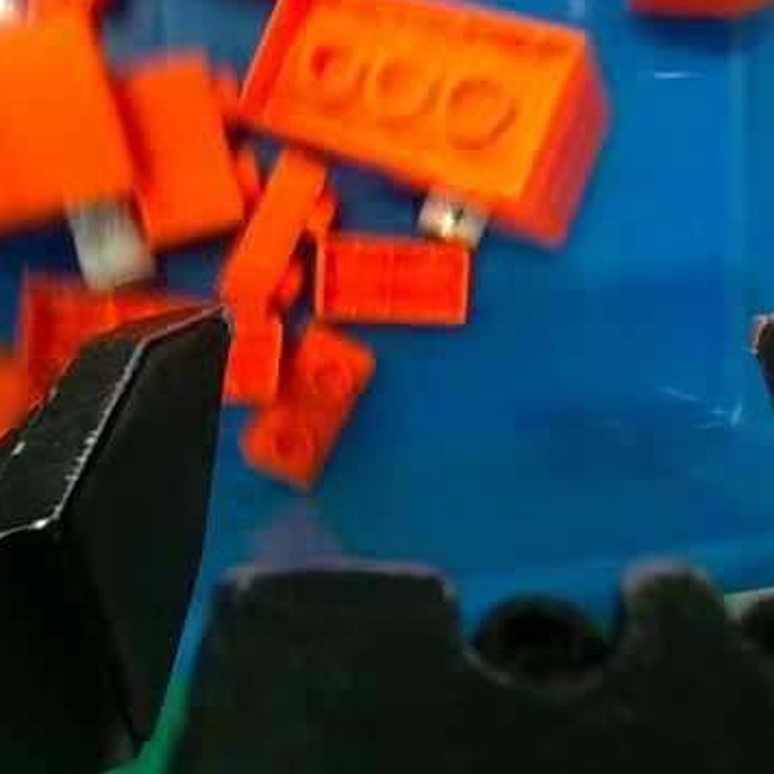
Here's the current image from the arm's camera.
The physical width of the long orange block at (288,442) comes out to 1.4 centimetres.
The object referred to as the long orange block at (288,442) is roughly 2.9 centimetres long.
